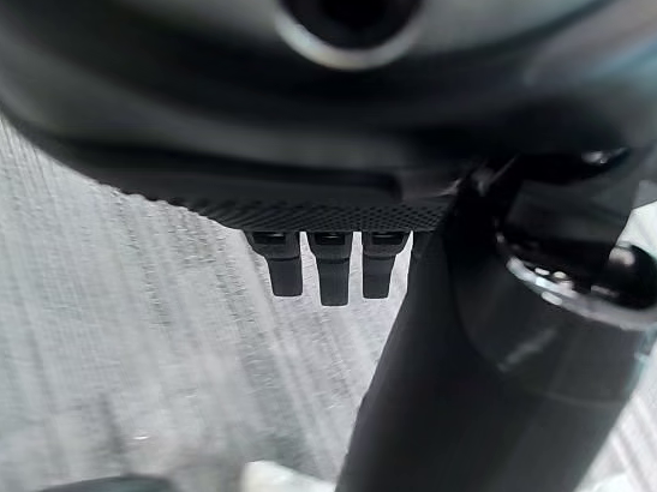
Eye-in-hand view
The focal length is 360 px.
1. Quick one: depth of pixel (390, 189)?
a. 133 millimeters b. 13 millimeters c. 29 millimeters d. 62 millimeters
d. 62 millimeters
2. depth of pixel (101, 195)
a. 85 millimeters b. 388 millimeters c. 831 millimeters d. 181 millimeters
b. 388 millimeters
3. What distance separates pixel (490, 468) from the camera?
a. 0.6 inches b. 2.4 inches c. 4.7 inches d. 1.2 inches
b. 2.4 inches
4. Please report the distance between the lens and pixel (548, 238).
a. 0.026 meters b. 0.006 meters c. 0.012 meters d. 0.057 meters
d. 0.057 meters
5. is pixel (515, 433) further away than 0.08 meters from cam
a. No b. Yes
a. No
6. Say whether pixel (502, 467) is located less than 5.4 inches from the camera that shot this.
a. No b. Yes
b. Yes
